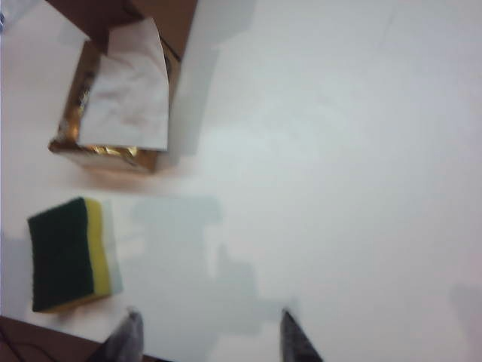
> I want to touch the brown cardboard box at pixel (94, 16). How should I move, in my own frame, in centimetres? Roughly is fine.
left: 15 cm, then up: 4 cm, then forward: 32 cm
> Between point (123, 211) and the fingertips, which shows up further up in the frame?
point (123, 211)
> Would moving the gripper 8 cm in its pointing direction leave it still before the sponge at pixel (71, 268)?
yes
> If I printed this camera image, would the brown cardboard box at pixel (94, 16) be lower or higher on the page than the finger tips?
higher
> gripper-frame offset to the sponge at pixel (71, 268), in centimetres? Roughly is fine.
left: 17 cm, then down: 17 cm, then forward: 18 cm
